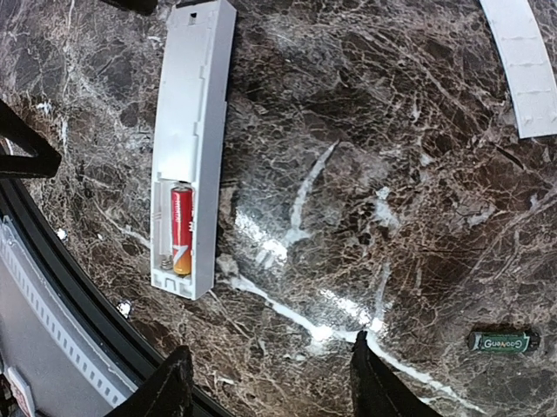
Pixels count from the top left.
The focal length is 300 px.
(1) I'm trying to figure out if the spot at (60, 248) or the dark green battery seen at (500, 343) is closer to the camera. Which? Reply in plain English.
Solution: Checking the spot at (60, 248) against the dark green battery seen at (500, 343), the one with less depth is the dark green battery seen at (500, 343).
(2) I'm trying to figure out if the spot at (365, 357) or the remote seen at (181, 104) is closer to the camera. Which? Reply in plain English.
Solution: Checking the spot at (365, 357) against the remote seen at (181, 104), the one with less depth is the spot at (365, 357).
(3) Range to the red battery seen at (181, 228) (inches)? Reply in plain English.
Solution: The red battery seen at (181, 228) lies at roughly 5 in from the camera.
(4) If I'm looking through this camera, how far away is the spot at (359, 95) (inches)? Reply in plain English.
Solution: The distance from the camera to the spot at (359, 95) is 5 in.
